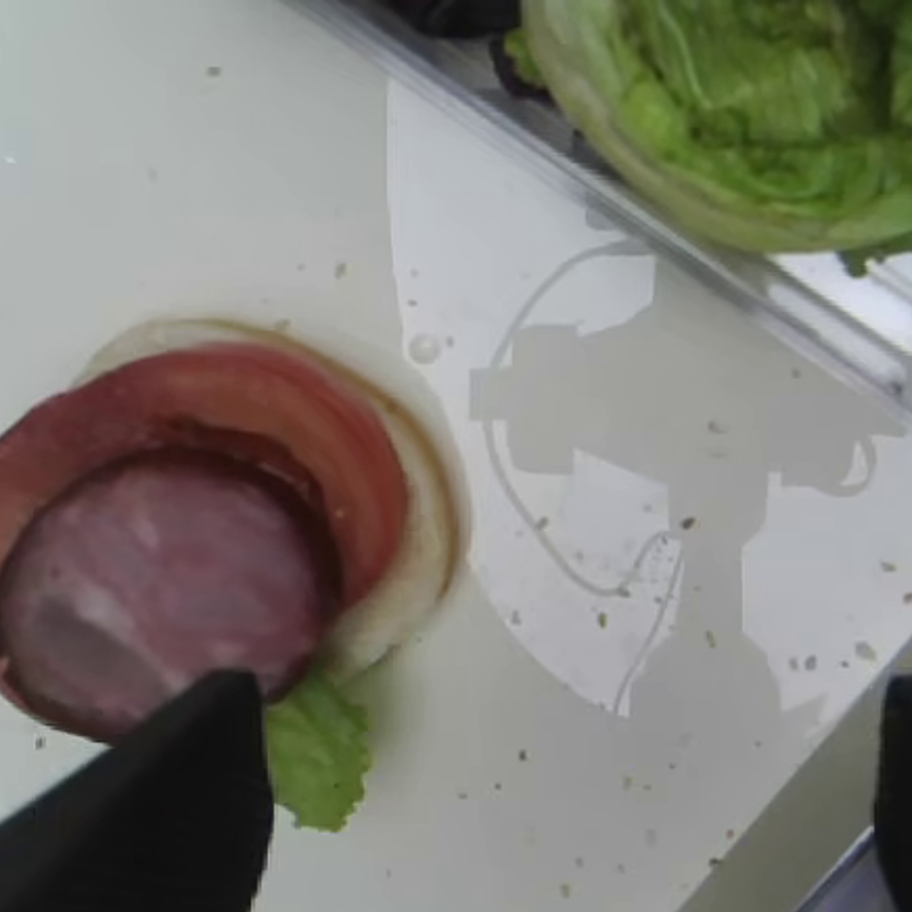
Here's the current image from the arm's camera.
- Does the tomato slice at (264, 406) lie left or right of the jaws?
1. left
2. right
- 1.
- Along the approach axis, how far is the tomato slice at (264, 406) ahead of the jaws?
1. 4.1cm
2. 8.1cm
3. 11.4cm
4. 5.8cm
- 2.
